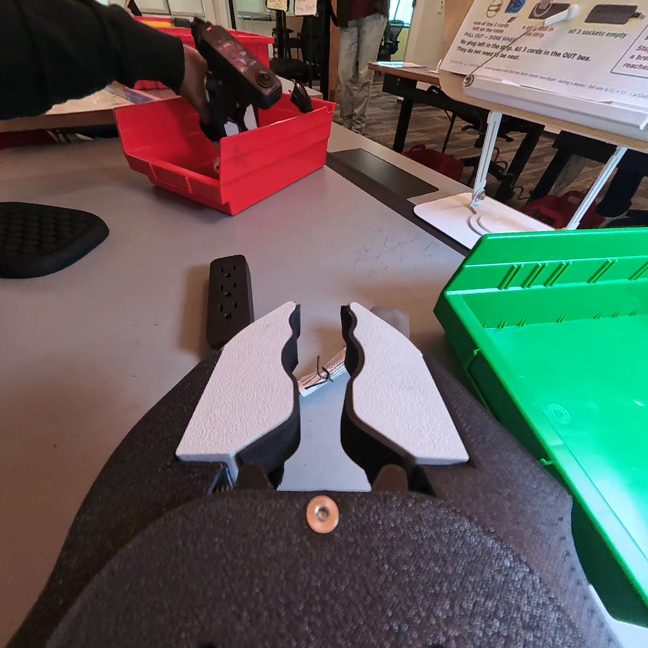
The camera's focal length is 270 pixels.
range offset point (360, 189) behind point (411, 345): 39.6 cm.
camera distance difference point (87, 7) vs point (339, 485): 13.8 cm.
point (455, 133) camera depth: 341.0 cm.
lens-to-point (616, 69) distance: 24.3 cm.
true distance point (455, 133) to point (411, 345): 440.1 cm.
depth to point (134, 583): 4.2 cm.
